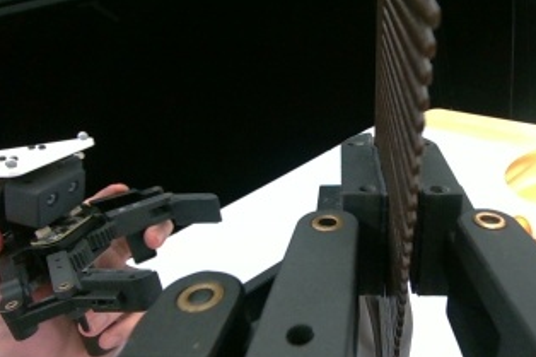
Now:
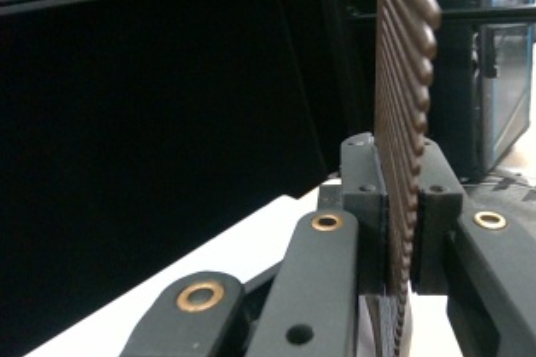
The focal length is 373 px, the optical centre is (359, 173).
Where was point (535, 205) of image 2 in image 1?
out of view
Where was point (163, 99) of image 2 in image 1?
[264, 58]
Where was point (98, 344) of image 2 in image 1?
[248, 215]
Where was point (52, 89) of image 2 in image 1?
[178, 48]
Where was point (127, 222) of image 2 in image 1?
[232, 170]
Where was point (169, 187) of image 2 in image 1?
[267, 140]
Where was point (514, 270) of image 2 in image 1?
on the gripper
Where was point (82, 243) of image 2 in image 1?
[197, 186]
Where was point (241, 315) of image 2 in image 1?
on the gripper
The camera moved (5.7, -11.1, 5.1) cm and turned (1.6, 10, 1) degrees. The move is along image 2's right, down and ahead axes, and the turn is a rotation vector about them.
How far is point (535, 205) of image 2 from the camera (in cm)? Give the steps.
Same point in image 1: out of view, so can't triangulate
Depth: about 155.7 cm
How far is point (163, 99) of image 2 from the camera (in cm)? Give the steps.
Same point in image 1: (264, 58)
Lens distortion: small
Corrected for the turn = (264, 58) rotated by (-1.6, -10, -1) degrees = (190, 65)
Shift in y = 65 - 99 = -34 px
Pixels from centre = 65 - 173 = -108 px
Depth = (focal length * move down - pixels from centre * move ahead) / shift = (373 * (-11.1) - (-108) * 5.1) / (-34) = (-4140.3 - (-550.8)) / (-34) = -3589.5 / (-34) = 105.6 cm
